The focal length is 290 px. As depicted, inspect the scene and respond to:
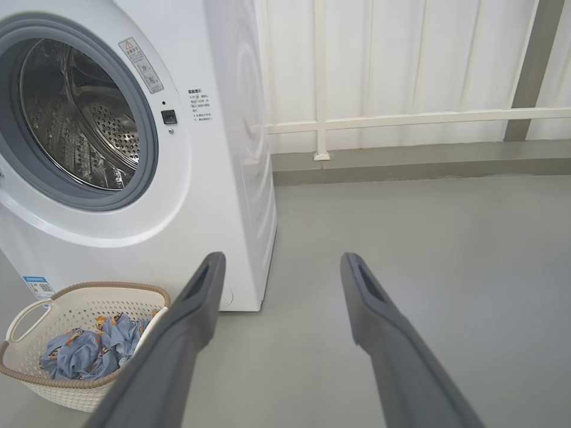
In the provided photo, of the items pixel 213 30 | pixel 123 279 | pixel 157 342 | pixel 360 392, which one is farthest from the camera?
pixel 123 279

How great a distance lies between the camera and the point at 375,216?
1.03 m

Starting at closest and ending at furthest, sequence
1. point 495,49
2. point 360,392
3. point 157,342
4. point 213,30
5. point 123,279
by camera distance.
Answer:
point 157,342 < point 213,30 < point 360,392 < point 123,279 < point 495,49

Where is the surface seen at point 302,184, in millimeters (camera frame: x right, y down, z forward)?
(71, -130, 1323)

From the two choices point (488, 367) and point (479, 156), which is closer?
point (488, 367)

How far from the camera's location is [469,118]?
122.8 cm

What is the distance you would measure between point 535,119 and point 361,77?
0.79 metres

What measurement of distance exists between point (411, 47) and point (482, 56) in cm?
26.8

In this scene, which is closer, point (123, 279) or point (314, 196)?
point (123, 279)

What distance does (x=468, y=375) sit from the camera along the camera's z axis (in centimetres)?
53.0

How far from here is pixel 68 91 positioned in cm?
67.2

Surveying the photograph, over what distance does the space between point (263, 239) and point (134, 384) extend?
68.5cm

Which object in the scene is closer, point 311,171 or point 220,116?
point 220,116

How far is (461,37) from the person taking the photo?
1106 millimetres

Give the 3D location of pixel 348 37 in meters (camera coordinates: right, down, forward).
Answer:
(0.245, -0.690, 1.157)

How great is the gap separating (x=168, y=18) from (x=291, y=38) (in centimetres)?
92.3

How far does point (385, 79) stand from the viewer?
3.997 ft

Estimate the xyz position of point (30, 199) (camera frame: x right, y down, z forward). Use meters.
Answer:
(-0.518, -0.029, 0.568)

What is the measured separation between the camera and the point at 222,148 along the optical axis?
1.537ft

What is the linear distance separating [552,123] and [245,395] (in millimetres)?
1610

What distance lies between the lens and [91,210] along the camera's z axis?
0.58 m

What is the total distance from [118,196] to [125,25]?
0.29 meters

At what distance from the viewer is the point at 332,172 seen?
1.30 metres
